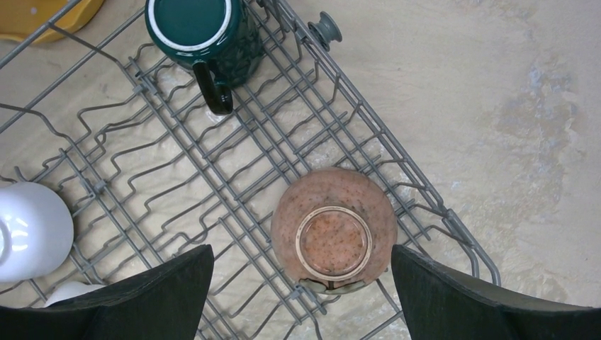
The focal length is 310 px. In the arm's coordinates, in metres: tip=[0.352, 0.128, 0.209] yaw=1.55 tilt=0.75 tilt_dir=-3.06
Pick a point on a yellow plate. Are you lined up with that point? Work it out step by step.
Yellow plate: at (25, 17)
Where the gripper would land if it went straight down: (314, 217)
Error right in the image ≈ -0.336 m
Error up in the image ≈ 0.223 m
Image right, in the arm's axes = (cos(yaw), sin(yaw)) = (cos(1.55), sin(1.55)) = (0.021, 1.000)
Image up, in the arm's axes = (-sin(yaw), cos(yaw)) = (-1.000, 0.021)
Move = error right × image right + error up × image up = -0.336 × (0.021, 1.000) + 0.223 × (-1.000, 0.021) = (-0.230, -0.331) m
Target = tip + move = (0.352, 0.128) + (-0.230, -0.331) = (0.122, -0.203) m
Distance to move = √((-0.230)² + (-0.331)²) = 0.403 m
Lined up (within 0.02 m)? 0.403 ≥ 0.02, so no
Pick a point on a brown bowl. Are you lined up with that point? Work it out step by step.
Brown bowl: at (334, 227)
Where the gripper would land if it went straight down: (314, 217)
Error right in the image ≈ 0.017 m
Error up in the image ≈ -0.009 m
Image right, in the arm's axes = (cos(yaw), sin(yaw)) = (cos(1.55), sin(1.55)) = (0.021, 1.000)
Image up, in the arm's axes = (-sin(yaw), cos(yaw)) = (-1.000, 0.021)
Move = error right × image right + error up × image up = 0.017 × (0.021, 1.000) + (-0.009) × (-1.000, 0.021) = (0.009, 0.017) m
Target = tip + move = (0.352, 0.128) + (0.009, 0.017) = (0.361, 0.145) m
Distance to move = √(0.009² + 0.017²) = 0.019 m
Lined up (within 0.02 m)? 0.019 < 0.02, so yes
